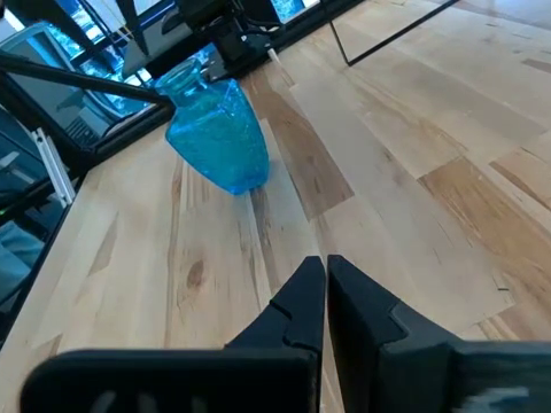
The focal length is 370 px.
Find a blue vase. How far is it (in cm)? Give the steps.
Position in the image: (214, 133)
Opposite edges: (180, 65), (243, 192)
Apparent span = sqrt((243 - 180)^2 + (192 - 65)^2) = 142 px
Actual span ≈ 13.0 cm
Depth = focal length * actual span / apparent span = 370 * 13.0 / 142 = 33.9 cm
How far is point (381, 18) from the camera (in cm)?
54.1
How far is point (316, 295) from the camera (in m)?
0.08
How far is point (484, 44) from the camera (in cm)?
36.4
